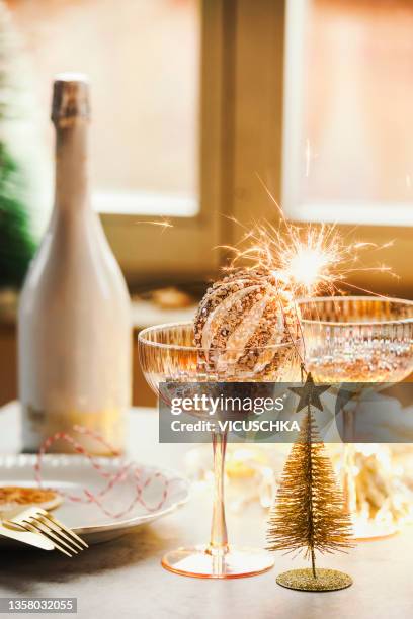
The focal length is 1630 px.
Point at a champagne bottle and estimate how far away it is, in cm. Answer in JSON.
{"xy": [73, 304], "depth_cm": 127.6}
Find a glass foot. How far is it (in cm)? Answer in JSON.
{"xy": [218, 562], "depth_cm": 102.7}
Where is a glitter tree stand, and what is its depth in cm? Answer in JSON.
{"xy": [309, 504], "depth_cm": 98.5}
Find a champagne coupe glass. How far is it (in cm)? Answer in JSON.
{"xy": [197, 367], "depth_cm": 98.6}
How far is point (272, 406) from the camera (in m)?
1.00
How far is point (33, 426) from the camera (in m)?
1.29
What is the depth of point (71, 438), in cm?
128.4
